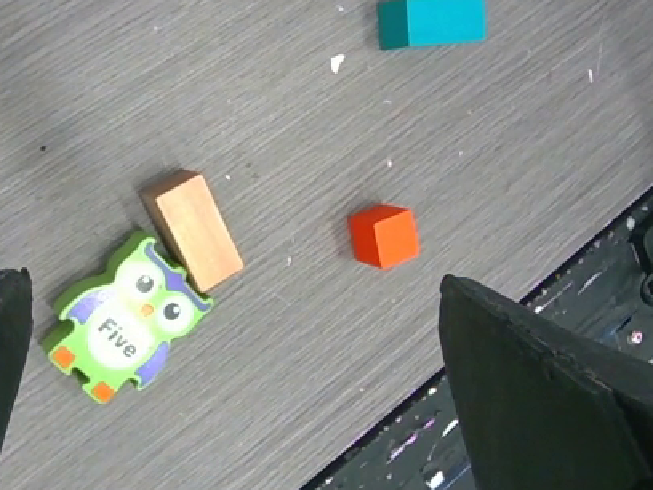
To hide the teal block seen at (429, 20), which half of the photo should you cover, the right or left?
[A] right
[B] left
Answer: [A]
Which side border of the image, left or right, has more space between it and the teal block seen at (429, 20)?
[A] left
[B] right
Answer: [A]
